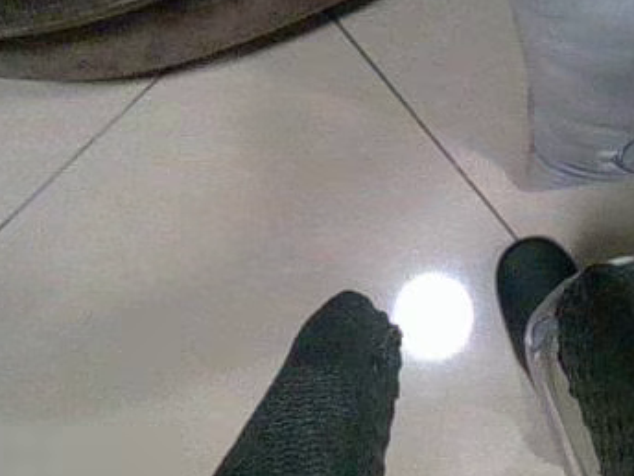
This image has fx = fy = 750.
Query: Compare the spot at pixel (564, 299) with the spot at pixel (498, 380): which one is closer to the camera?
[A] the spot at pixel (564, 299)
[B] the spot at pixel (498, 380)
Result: [A]
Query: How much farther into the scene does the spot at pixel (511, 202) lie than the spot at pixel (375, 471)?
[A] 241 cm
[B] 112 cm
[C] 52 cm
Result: [C]
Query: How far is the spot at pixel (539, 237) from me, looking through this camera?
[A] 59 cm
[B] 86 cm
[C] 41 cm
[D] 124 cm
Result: [A]
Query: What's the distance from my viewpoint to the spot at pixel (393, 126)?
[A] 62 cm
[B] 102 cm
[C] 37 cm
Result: [A]
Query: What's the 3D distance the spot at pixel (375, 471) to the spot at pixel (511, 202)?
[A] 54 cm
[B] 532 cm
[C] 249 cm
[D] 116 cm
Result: [A]
